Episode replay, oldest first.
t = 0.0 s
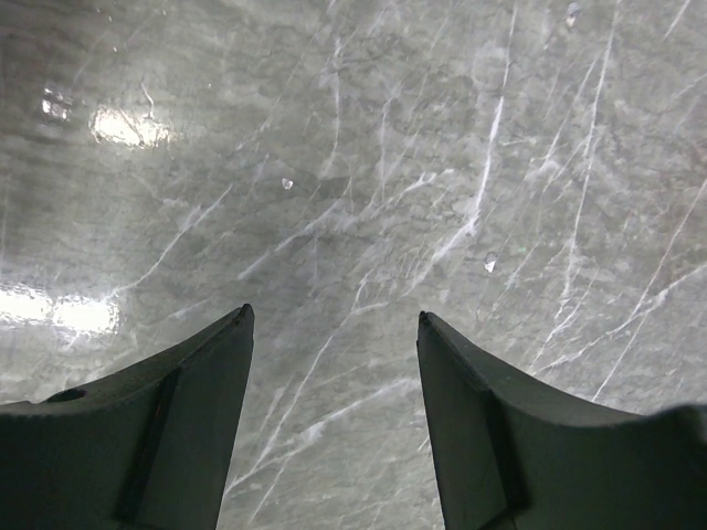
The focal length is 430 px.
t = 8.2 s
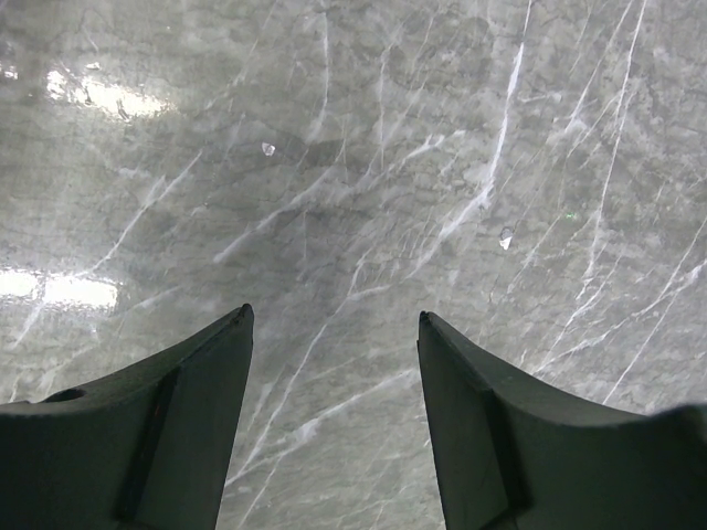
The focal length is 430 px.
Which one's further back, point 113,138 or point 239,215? Point 239,215.
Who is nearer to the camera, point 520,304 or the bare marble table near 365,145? The bare marble table near 365,145.
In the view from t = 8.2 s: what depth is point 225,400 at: Approx. 0.120 metres.
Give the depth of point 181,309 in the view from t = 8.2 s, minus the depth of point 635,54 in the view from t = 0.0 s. -0.123 metres.
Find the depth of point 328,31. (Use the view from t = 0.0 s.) Approx. 0.259 metres.
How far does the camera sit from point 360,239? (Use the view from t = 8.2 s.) Approx. 0.263 metres.
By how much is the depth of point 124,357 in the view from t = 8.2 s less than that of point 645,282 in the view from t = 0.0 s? 0.199 metres.
